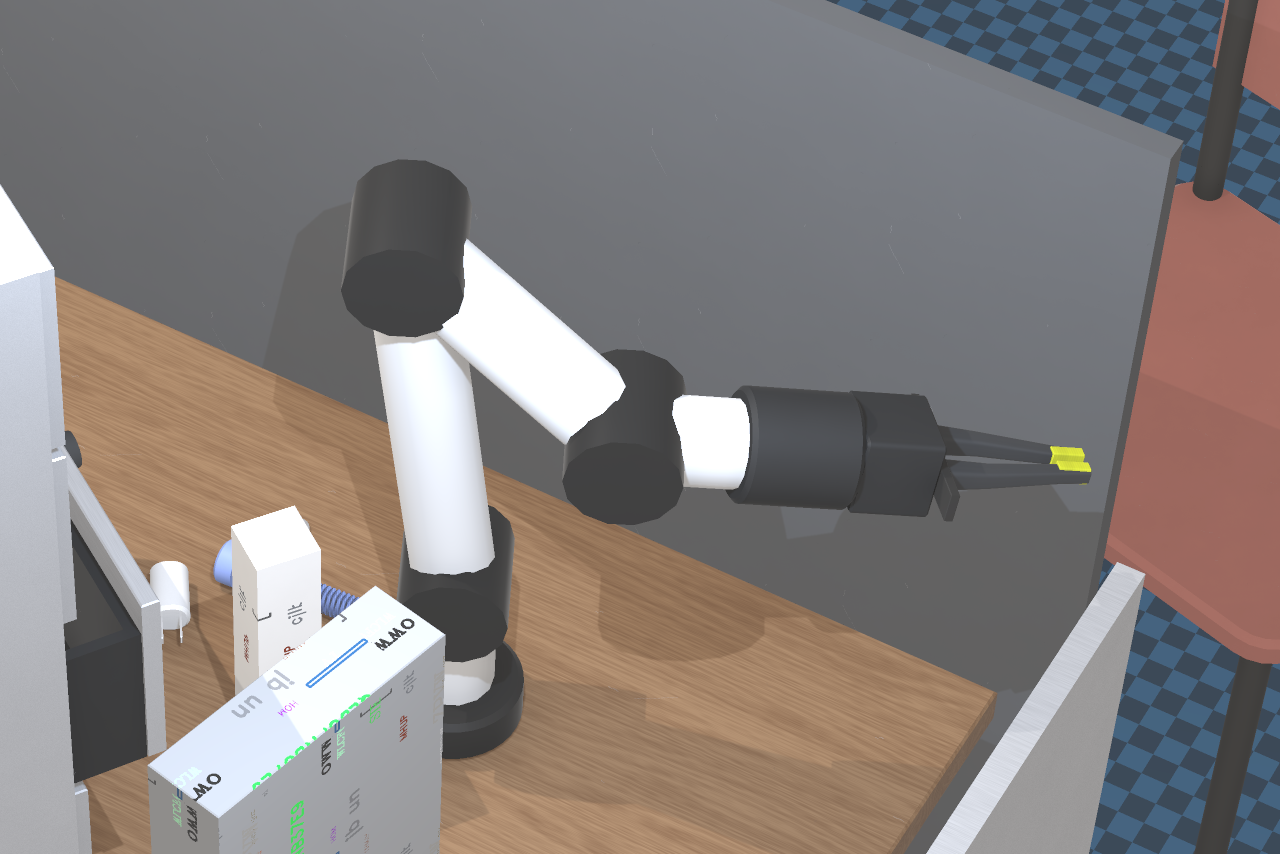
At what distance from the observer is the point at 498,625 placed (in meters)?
2.74

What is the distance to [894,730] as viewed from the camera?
9.403ft

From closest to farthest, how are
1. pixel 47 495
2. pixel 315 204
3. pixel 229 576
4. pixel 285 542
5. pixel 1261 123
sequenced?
pixel 47 495, pixel 285 542, pixel 229 576, pixel 315 204, pixel 1261 123

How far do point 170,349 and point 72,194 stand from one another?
0.25 m

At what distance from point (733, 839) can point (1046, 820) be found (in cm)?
20.3

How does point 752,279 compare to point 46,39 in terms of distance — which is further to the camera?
point 46,39

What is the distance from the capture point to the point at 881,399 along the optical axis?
263.6 cm

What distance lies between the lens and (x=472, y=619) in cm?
273.7

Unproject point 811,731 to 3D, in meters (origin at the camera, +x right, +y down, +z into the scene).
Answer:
(0.114, 0.203, 2.862)

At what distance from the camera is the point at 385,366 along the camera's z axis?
2.60 meters

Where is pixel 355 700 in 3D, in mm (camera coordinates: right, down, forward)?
(-166, 159, 2502)

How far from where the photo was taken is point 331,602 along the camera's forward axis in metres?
2.89

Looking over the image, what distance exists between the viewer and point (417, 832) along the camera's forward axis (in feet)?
8.69

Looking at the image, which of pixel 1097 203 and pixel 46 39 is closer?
pixel 1097 203

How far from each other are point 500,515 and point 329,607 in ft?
0.58

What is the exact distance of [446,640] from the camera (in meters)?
2.75

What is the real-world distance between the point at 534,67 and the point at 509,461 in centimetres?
39.4
